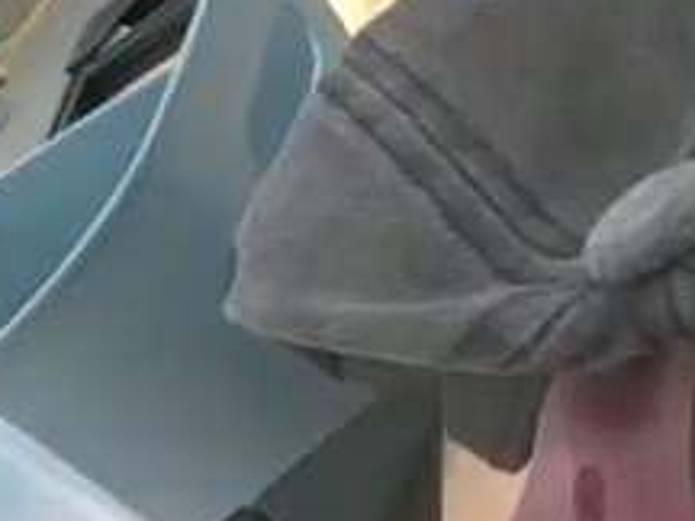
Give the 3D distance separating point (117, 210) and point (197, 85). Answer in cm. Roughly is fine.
4 centimeters.

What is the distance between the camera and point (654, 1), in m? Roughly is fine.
0.14 meters.

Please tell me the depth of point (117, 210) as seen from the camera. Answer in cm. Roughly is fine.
19 centimeters.

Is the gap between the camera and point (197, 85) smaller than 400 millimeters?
Yes.

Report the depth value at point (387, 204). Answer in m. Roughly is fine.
0.13 meters.

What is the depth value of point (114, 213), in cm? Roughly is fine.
19 centimeters.

